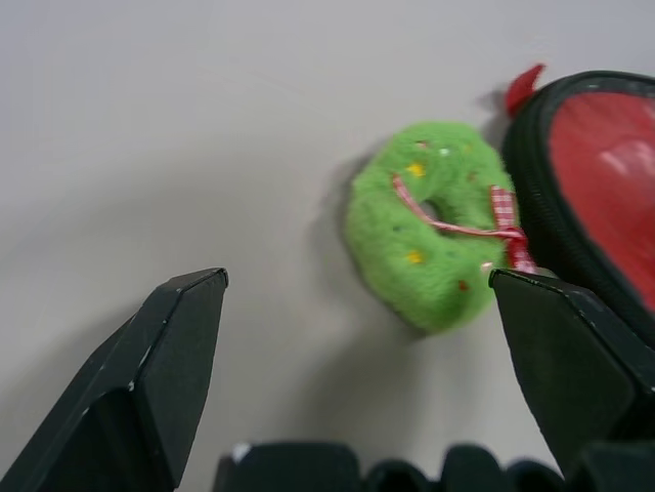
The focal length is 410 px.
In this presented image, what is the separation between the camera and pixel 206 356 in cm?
8.5

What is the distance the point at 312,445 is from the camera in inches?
2.13

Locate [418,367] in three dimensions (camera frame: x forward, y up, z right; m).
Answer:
(0.116, -0.034, 0.026)

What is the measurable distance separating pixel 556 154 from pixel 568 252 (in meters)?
0.052

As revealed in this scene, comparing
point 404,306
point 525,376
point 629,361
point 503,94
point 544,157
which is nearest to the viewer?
point 629,361

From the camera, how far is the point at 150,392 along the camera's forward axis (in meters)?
0.061

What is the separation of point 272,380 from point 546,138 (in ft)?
0.435

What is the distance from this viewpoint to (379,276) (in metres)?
0.117

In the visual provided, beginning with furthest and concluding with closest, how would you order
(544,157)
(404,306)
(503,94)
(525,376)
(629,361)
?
(503,94) > (544,157) > (404,306) > (525,376) > (629,361)

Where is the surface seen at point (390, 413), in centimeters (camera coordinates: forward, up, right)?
(10.8, -4.4, 1.7)

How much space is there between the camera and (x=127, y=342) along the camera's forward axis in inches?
2.58

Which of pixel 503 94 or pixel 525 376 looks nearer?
pixel 525 376

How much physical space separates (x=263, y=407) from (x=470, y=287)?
0.065 metres

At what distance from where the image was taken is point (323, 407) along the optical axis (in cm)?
10.5

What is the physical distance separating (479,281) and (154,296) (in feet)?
0.284

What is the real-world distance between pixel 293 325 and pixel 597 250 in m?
0.098

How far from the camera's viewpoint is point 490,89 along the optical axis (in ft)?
0.650

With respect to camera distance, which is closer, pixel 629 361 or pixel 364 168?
pixel 629 361

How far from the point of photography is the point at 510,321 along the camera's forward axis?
9.3 centimetres

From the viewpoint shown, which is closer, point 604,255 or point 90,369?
point 90,369

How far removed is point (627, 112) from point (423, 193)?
12.7 cm

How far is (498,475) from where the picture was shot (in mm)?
56

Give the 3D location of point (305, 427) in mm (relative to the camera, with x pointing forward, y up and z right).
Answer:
(101, -45, -6)
